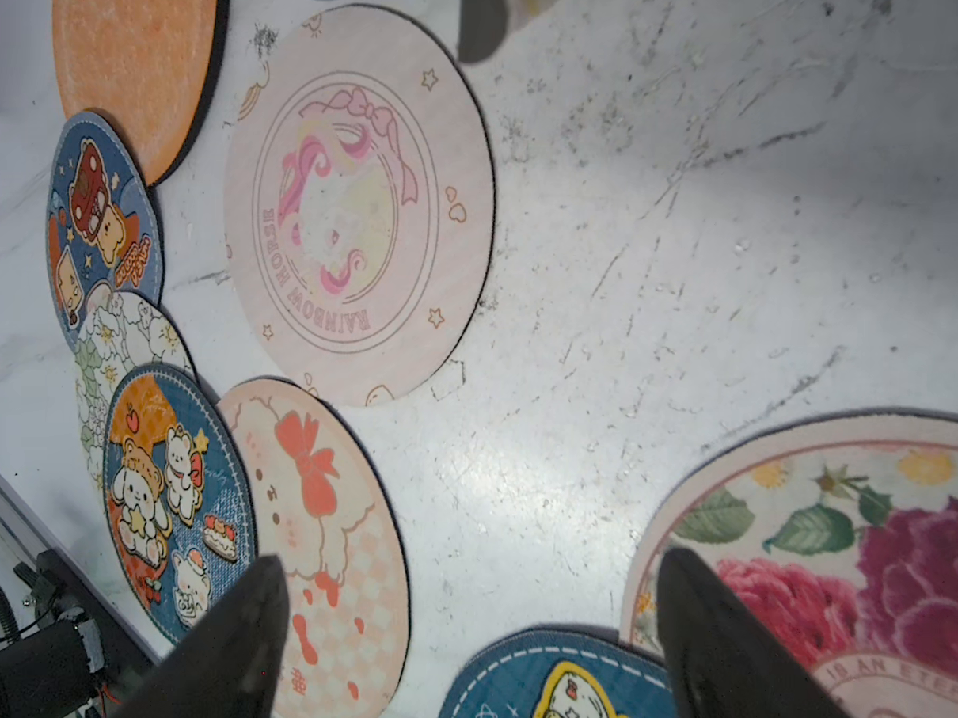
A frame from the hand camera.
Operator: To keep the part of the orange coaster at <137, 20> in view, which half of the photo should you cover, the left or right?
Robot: right
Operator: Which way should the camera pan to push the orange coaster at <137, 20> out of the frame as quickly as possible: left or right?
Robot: right
